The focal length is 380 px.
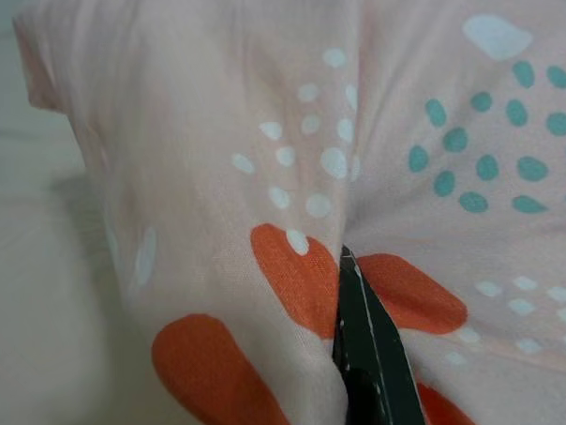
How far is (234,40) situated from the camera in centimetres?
10.0

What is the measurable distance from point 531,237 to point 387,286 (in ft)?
0.134

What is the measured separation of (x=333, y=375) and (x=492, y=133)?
79mm

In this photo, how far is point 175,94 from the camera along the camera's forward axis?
3.61 inches

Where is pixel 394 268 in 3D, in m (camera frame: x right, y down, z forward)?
(0.030, 0.015, 0.101)

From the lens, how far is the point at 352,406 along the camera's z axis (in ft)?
0.217

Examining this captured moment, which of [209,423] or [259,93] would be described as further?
[259,93]

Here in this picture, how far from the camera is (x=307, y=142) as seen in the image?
0.306ft

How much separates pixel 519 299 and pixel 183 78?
0.100m

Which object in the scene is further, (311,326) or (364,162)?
(364,162)

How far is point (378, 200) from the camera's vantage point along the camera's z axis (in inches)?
4.13

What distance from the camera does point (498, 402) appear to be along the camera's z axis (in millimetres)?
84

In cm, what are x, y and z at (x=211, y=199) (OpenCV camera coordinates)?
(-1.5, -0.3, 7.9)

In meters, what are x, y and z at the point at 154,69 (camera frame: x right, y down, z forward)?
(-0.032, -0.036, 0.096)

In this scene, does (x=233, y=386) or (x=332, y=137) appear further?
(x=332, y=137)

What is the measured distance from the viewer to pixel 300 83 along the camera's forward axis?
0.097m

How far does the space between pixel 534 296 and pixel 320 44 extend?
0.084 metres

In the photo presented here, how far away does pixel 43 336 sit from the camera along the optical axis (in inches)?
4.16

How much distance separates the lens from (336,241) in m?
0.086

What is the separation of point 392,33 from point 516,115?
41 mm

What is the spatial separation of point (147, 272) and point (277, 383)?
1.36 inches
